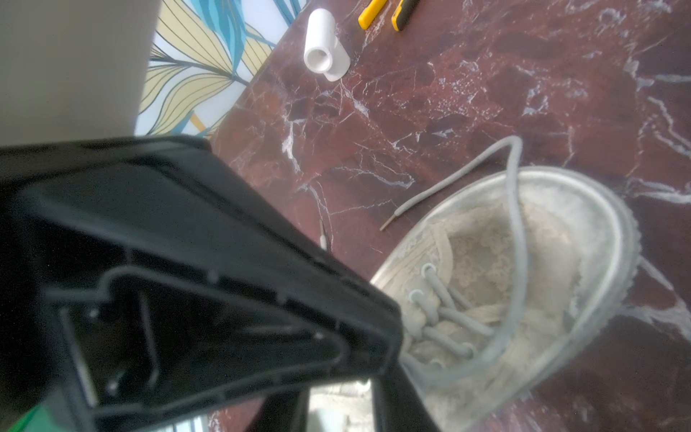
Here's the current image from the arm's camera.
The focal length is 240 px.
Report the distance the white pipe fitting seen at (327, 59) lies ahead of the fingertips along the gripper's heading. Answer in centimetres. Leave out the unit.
26.8
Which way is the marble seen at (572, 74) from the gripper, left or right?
right
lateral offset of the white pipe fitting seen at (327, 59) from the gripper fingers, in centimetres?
left by 1.7
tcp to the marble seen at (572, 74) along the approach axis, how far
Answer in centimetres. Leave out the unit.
13.5
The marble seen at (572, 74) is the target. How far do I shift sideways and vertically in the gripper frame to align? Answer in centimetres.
right by 16.6; up by 9.3
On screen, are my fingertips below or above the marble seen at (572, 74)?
below
